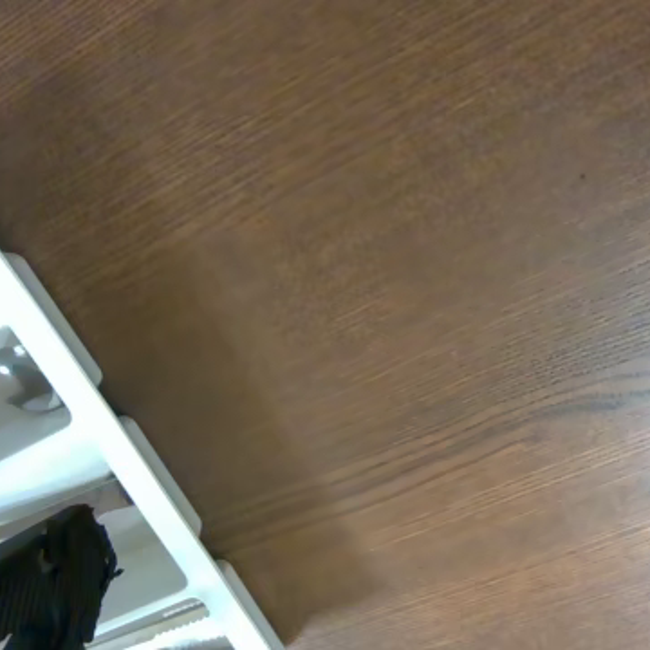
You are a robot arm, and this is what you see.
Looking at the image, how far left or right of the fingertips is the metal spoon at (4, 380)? Left: 21 cm
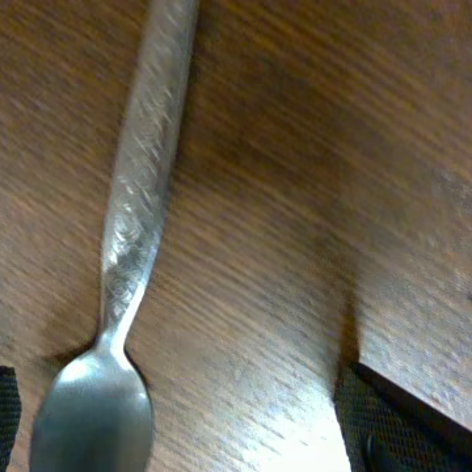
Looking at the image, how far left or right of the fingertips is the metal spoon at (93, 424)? Left: 2 cm
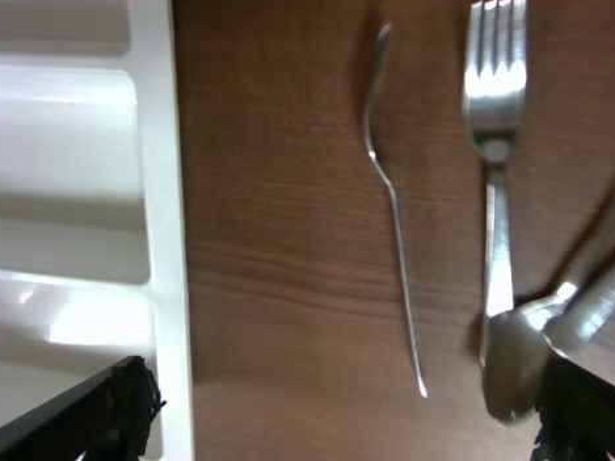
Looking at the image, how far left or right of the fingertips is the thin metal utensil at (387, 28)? Right: 2 cm
